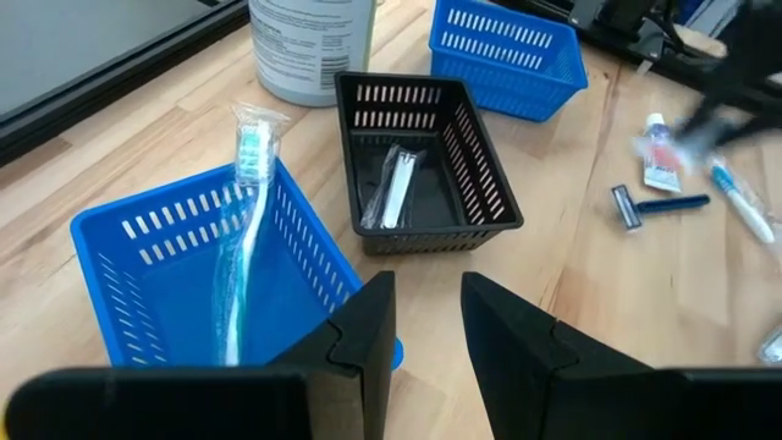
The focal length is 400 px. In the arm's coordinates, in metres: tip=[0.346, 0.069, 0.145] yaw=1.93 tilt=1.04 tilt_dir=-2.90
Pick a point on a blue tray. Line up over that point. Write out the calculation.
Blue tray: pixel (128, 275)
Where the gripper would land: (362, 420)
Offset right in the picture ≈ -0.145 m
Offset up in the picture ≈ 0.068 m
Picture right, in the arm's axes = (cos(yaw), sin(yaw)) = (cos(1.93), sin(1.93)) = (-0.352, 0.936)
Picture up, in the arm's axes = (-sin(yaw), cos(yaw)) = (-0.936, -0.352)
Move = offset right × picture right + offset up × picture up = -0.145 × (-0.352, 0.936) + 0.068 × (-0.936, -0.352) = (-0.013, -0.160) m
Target = tip + move = (0.346, 0.069) + (-0.013, -0.160) = (0.333, -0.091) m
Length of the move = √((-0.013)² + (-0.160)²) = 0.161 m
Lined up already (within 0.02 m)? 0.161 ≥ 0.02, so no
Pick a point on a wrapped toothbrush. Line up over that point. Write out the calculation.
Wrapped toothbrush: pixel (244, 232)
Where the gripper would land: (362, 420)
Offset right in the picture ≈ -0.078 m
Offset up in the picture ≈ 0.080 m
Picture right, in the arm's axes = (cos(yaw), sin(yaw)) = (cos(1.93), sin(1.93)) = (-0.352, 0.936)
Picture up, in the arm's axes = (-sin(yaw), cos(yaw)) = (-0.936, -0.352)
Move = offset right × picture right + offset up × picture up = -0.078 × (-0.352, 0.936) + 0.080 × (-0.936, -0.352) = (-0.047, -0.101) m
Target = tip + move = (0.346, 0.069) + (-0.047, -0.101) = (0.299, -0.032) m
Length of the move = √((-0.047)² + (-0.101)²) = 0.111 m
Lined up already (within 0.02 m)? 0.111 ≥ 0.02, so no
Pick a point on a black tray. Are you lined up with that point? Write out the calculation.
Black tray: pixel (422, 165)
Where the gripper would land: (362, 420)
Offset right in the picture ≈ 0.039 m
Offset up in the picture ≈ 0.200 m
Picture right, in the arm's axes = (cos(yaw), sin(yaw)) = (cos(1.93), sin(1.93)) = (-0.352, 0.936)
Picture up, in the arm's axes = (-sin(yaw), cos(yaw)) = (-0.936, -0.352)
Move = offset right × picture right + offset up × picture up = 0.039 × (-0.352, 0.936) + 0.200 × (-0.936, -0.352) = (-0.201, -0.034) m
Target = tip + move = (0.346, 0.069) + (-0.201, -0.034) = (0.145, 0.035) m
Length of the move = √((-0.201)² + (-0.034)²) = 0.204 m
Lined up (within 0.02 m)? 0.204 ≥ 0.02, so no
